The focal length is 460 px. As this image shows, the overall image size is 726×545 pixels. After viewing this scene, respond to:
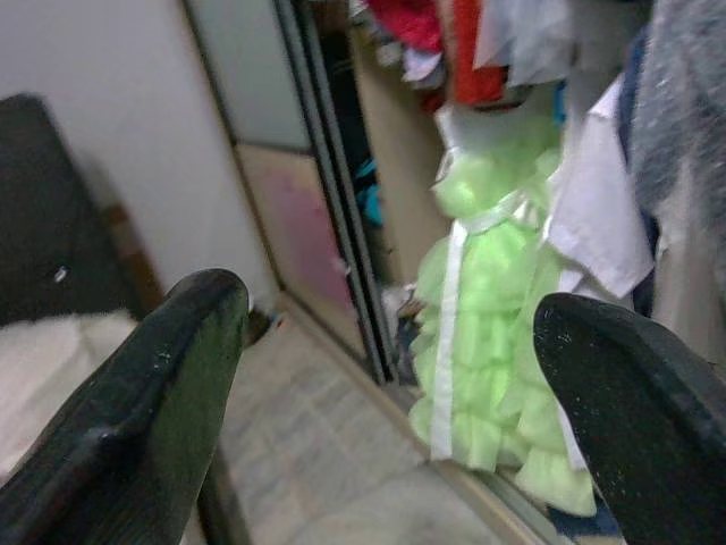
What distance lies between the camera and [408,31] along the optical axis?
633 mm

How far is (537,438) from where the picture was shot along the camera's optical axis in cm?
66.8

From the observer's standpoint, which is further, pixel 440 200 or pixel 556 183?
pixel 440 200

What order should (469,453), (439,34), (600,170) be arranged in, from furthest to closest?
(469,453), (439,34), (600,170)

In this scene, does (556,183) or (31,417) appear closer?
(556,183)

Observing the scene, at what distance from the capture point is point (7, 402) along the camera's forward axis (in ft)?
2.49

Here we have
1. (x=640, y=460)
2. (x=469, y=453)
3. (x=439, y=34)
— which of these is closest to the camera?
(x=640, y=460)

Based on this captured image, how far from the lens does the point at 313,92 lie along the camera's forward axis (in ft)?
3.05

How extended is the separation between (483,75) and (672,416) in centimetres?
60.1

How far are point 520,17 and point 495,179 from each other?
29.3 cm

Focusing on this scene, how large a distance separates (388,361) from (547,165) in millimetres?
671

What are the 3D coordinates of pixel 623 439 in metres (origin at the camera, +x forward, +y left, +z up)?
(0.072, -0.041, -0.026)

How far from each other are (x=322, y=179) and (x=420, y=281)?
340mm

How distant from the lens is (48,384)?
2.635ft

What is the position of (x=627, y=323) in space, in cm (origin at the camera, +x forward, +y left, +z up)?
(7.6, -4.4, -0.8)

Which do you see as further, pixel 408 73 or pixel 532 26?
pixel 408 73

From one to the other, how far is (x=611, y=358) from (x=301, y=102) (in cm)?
96.9

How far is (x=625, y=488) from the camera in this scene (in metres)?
0.07

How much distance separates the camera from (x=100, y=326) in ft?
3.10

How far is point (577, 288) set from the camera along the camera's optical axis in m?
0.56

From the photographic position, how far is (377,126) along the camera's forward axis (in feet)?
3.24

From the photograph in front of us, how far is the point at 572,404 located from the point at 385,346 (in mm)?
1079

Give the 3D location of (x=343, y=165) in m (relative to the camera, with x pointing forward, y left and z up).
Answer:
(0.994, 0.049, 0.237)
